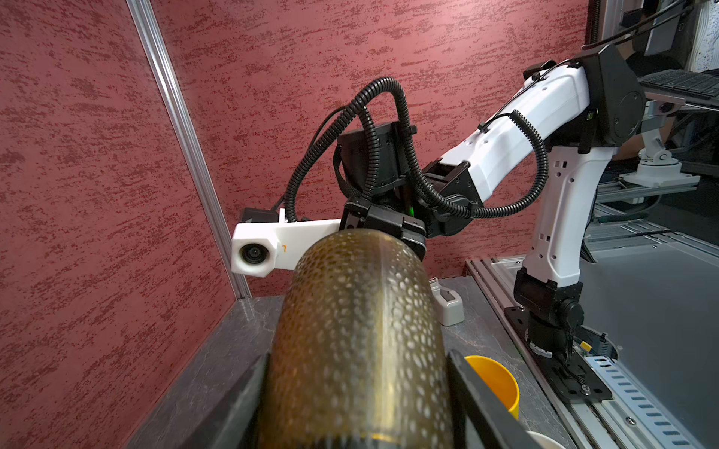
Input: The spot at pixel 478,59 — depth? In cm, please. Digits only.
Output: 59.9
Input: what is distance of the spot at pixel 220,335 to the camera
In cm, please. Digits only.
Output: 65.6
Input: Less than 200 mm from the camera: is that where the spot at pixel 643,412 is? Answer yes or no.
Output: No.
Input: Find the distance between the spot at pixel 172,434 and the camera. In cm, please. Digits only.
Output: 44.0
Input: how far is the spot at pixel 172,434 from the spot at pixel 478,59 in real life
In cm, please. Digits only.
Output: 95.3
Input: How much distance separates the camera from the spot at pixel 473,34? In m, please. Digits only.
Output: 0.583
